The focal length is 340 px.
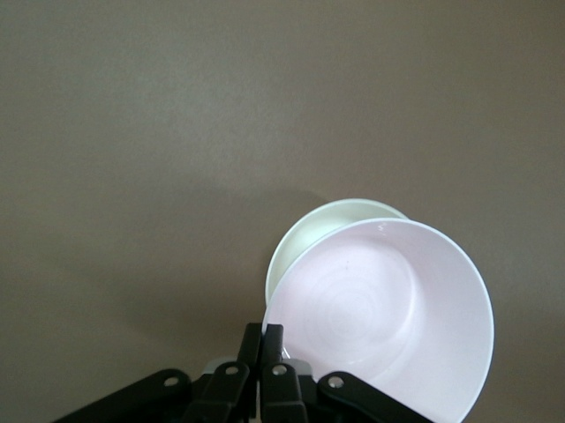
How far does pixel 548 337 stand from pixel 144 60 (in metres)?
0.409

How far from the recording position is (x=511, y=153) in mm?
295

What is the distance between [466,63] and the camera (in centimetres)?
28.7

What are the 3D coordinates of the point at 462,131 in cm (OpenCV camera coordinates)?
(15.0, -7.1, 28.8)

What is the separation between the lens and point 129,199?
249mm

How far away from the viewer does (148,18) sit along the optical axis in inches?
9.79

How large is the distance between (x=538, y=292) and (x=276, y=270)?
23.7 centimetres

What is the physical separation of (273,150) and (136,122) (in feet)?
0.336

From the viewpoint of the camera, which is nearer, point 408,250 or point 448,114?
point 408,250

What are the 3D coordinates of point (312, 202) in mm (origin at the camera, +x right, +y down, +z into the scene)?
(21, -10, 270)

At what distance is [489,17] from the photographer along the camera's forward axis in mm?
290

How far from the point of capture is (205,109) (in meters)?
0.256

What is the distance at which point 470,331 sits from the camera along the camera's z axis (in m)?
0.165

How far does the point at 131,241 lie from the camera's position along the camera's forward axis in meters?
0.250

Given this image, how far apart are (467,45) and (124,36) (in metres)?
0.274

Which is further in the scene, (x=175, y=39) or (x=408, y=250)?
(x=175, y=39)

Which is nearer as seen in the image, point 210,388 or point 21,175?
point 210,388

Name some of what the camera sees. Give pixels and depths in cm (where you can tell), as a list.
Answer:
- pink bowl (384,317): 19.3 cm
- white bowl (318,231)
